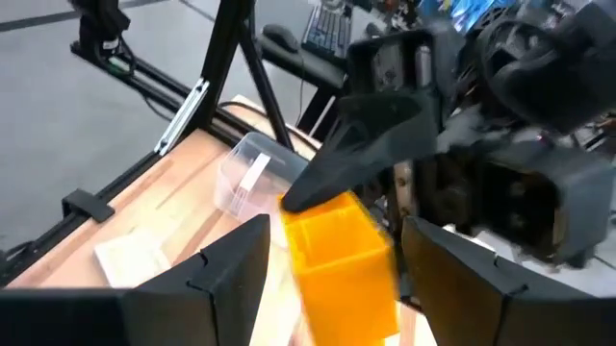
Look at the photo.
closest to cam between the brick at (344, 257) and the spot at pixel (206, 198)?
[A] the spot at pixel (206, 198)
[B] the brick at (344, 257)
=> B
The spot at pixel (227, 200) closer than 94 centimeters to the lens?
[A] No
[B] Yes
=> B
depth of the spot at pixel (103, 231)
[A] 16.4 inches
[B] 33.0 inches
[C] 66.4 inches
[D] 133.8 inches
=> A
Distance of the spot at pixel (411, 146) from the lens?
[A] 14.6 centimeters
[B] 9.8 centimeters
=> A
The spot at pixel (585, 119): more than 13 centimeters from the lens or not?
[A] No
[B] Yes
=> B
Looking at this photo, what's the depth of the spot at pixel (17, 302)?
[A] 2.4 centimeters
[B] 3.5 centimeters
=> B
